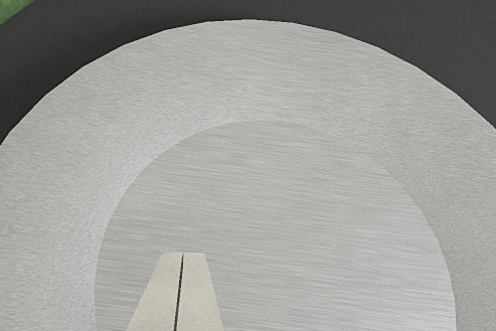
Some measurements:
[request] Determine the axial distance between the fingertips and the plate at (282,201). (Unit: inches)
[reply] approximately 2.7in
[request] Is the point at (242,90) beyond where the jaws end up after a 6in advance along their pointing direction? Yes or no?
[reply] no
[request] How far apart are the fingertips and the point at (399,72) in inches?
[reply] approximately 6.4in
